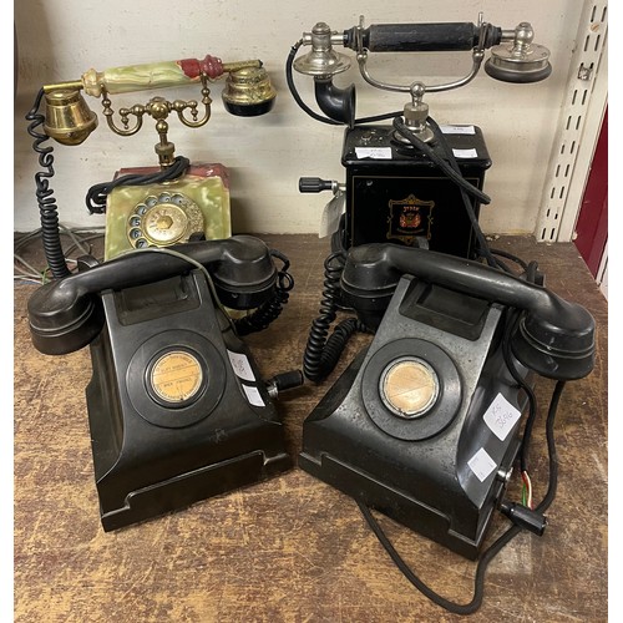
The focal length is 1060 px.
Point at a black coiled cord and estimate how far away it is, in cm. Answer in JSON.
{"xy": [46, 196], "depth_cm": 102.9}
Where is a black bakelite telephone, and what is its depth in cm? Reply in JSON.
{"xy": [439, 390], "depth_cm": 81.9}
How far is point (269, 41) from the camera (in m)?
1.043
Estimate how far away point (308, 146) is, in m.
1.106
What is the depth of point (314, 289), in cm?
108.1
